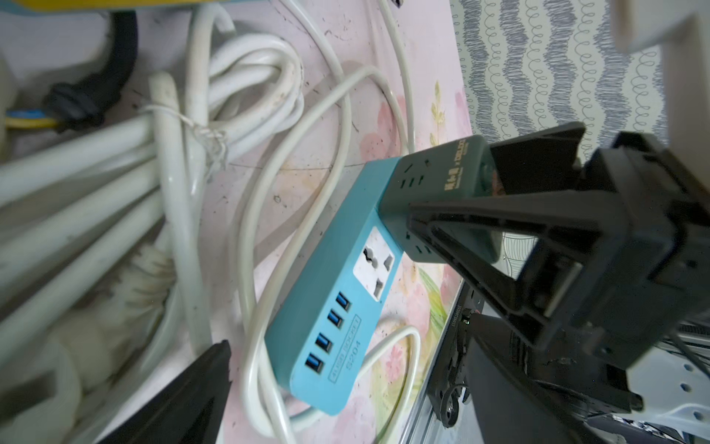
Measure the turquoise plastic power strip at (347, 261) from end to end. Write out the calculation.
Real size ≈ 14.7 cm
Endpoints: (295, 396), (387, 159)
Apparent size = √((387 − 295)² + (396 − 159)²) = 254 px
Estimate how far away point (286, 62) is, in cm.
12.0
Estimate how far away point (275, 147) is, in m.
0.143
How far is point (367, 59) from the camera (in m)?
0.209
